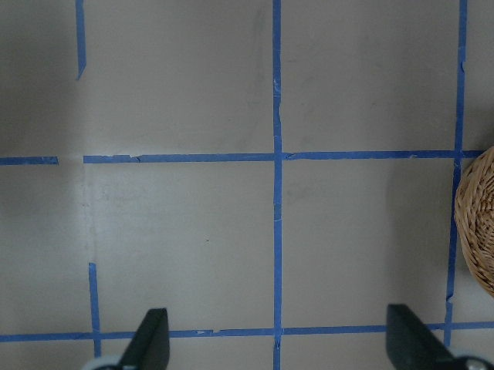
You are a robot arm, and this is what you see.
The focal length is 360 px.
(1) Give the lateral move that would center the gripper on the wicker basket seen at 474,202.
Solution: Right: 24.0cm
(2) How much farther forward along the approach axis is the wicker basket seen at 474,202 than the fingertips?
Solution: 24.7cm
